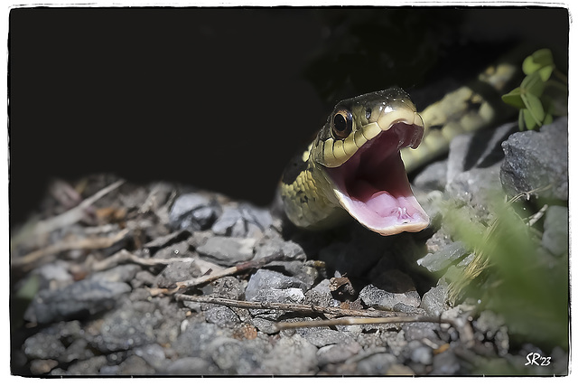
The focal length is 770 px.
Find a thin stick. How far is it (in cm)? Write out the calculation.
Pixel: (285, 306)
Endpoints: (175, 297), (396, 315)
Span in pixels = √((396 - 175)² + (315 - 297)²) = 222 px
Actual span ≈ 5.7 cm
Distance = focal length × actual span / span in pixels = 770 × 5.7 / 222 = 19.8 cm
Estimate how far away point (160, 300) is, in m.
0.20
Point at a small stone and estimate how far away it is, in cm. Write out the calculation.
Pixel: (75, 300)
Endpoints: (25, 313), (130, 287)
Span in pixels = √((130 - 25)² + (313 - 287)²) = 108 px
Actual span ≈ 2.8 cm
Distance = focal length × actual span / span in pixels = 770 × 2.8 / 108 = 20.0 cm
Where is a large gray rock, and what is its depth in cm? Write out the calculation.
Pixel: (537, 161)
Endpoints: (512, 195), (567, 118)
Span in pixels = √((567 - 512)² + (195 - 118)²) = 95 px
Actual span ≈ 2.4 cm
Distance = focal length × actual span / span in pixels = 770 × 2.4 / 95 = 19.5 cm
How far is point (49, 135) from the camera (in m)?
0.21
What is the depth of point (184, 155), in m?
0.25
